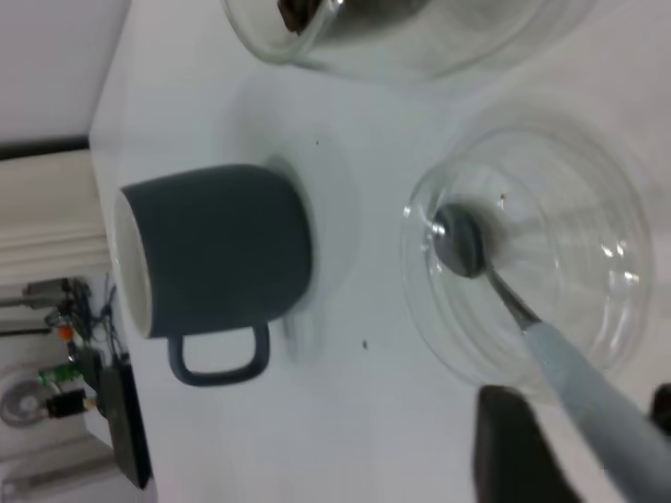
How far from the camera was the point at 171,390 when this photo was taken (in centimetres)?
69.2

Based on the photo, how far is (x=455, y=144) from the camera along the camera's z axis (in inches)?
8.94

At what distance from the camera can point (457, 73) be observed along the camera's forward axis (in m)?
0.22

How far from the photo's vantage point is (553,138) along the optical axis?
18.9 centimetres

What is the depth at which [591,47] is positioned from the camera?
0.567 ft

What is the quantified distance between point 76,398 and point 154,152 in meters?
1.85

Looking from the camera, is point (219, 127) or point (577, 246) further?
point (219, 127)

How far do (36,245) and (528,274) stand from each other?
795 mm

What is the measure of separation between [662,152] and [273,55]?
0.10 m

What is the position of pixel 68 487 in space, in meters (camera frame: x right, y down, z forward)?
(-1.110, 0.982, 2.738)

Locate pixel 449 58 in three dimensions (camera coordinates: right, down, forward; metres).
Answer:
(0.041, -0.069, 0.222)

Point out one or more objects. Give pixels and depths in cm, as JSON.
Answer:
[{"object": "lid", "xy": [545, 304], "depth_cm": 20.2}]

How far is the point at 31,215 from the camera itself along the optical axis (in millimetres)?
853

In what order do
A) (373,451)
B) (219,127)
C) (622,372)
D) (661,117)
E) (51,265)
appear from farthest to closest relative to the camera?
(51,265) > (219,127) > (373,451) > (622,372) > (661,117)

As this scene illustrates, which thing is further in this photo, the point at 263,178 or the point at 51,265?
the point at 51,265

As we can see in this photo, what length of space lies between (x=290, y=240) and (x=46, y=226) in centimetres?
63.9

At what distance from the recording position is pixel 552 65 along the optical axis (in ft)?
0.61

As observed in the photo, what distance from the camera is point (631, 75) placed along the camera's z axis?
0.16 metres
